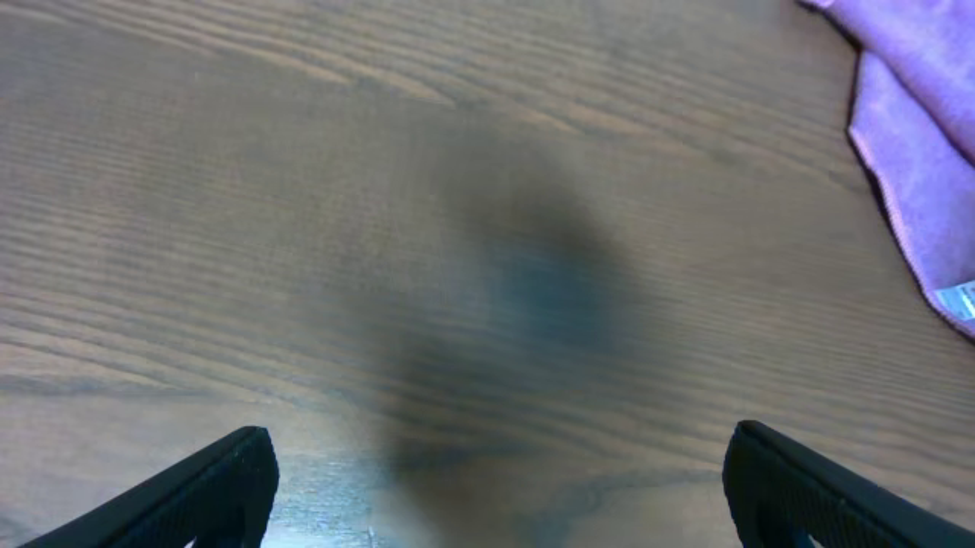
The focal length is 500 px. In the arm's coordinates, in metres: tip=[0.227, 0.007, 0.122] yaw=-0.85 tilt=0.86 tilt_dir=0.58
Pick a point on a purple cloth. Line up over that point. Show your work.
Purple cloth: pixel (911, 127)
Going straight down, the gripper lands at: (438, 465)
Gap right in the image ≈ 0.307 m
Gap up in the image ≈ 0.216 m
Image right, in the arm's axes = (cos(yaw), sin(yaw)) = (cos(-0.85), sin(-0.85)) = (0.660, -0.751)
Image up, in the arm's axes = (-sin(yaw), cos(yaw)) = (0.751, 0.660)
Move = gap right * image right + gap up * image up = 0.307 * (0.660, -0.751) + 0.216 * (0.751, 0.660) = (0.365, -0.088) m
Target = tip + move = (0.227, 0.007) + (0.365, -0.088) = (0.592, -0.081) m
Length of the move = sqrt(0.365^2 + (-0.088)^2) = 0.375 m
Already lined up (within 0.02 m)? 0.375 >= 0.02, so no
